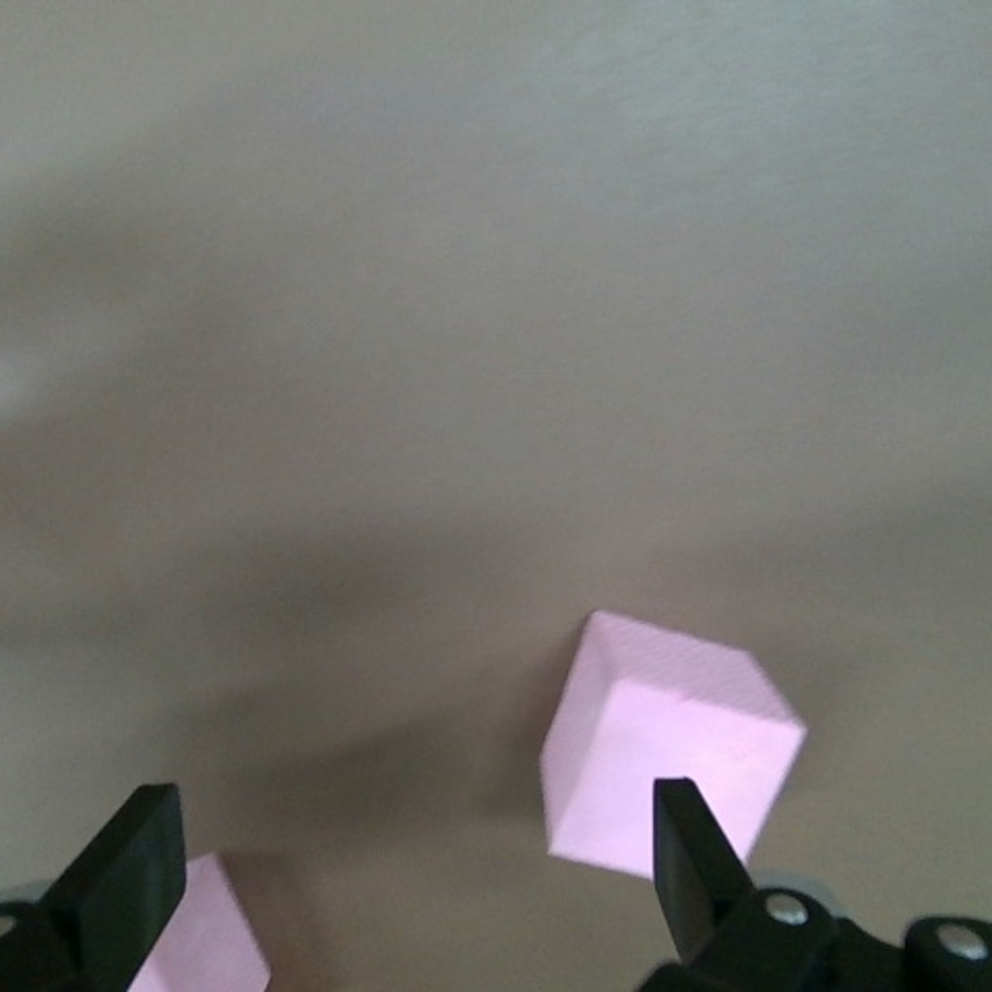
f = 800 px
If you edit the photo so the light pink block near 205,951 and the matte pink block near 660,703 trade places, would the light pink block near 205,951 then be on the left or right of the matte pink block near 660,703?
=> right
To stop the matte pink block near 660,703 from being pushed sideways into the light pink block near 205,951, which side of the matte pink block near 660,703 should a stopper go on, right or left, as the camera sees it?
=> left
